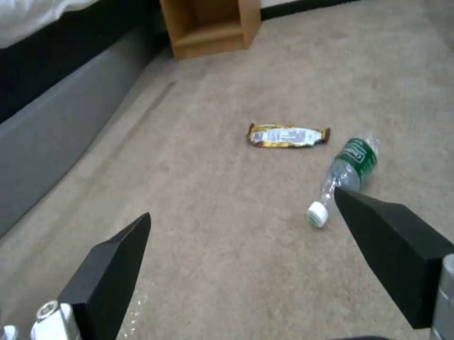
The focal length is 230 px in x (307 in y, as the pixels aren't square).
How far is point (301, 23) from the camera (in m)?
1.068
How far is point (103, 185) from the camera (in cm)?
64.6
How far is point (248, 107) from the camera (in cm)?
71.2
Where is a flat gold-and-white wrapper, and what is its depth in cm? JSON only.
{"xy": [287, 136], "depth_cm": 56.1}
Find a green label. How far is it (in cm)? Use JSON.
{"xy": [357, 153], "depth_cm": 40.2}
